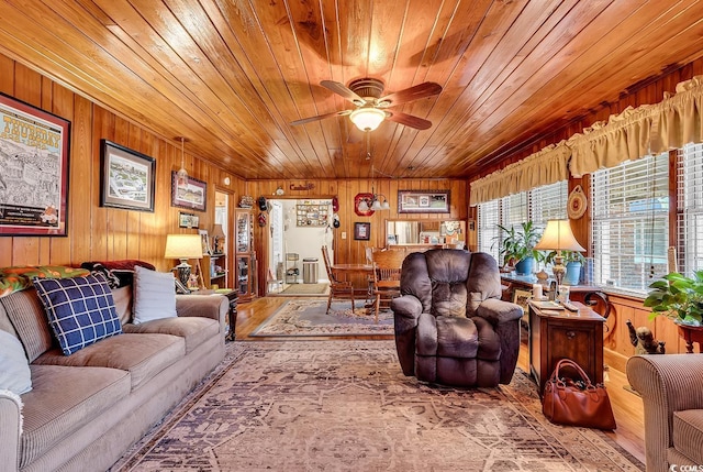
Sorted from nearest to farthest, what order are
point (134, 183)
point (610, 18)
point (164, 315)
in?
point (610, 18) < point (164, 315) < point (134, 183)

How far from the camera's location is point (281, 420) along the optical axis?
212 cm

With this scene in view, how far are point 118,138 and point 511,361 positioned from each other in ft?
13.3

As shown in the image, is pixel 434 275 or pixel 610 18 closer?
pixel 610 18

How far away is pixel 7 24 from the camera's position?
192cm

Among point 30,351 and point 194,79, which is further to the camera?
point 194,79

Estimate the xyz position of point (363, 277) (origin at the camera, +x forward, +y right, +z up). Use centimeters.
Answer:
(654, 23, -82)

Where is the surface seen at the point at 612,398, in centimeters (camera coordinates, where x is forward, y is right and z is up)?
(242, 189, -118)

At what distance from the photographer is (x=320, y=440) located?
191 centimetres

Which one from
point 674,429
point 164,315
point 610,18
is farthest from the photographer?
point 164,315

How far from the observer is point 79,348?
6.60 feet

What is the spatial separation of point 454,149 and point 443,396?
10.8 ft

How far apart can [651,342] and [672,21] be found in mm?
2082

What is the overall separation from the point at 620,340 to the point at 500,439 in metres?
1.85

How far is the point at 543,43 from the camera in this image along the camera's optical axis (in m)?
2.08

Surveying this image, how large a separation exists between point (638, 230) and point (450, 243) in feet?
9.00

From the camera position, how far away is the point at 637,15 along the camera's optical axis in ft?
5.96

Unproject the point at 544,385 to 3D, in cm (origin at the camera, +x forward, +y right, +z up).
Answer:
(235, 136, -105)

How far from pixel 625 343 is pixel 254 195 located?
6.06m

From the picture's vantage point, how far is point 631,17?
5.99 ft

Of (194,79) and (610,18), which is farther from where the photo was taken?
(194,79)

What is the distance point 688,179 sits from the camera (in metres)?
2.47

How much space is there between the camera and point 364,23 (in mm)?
1898
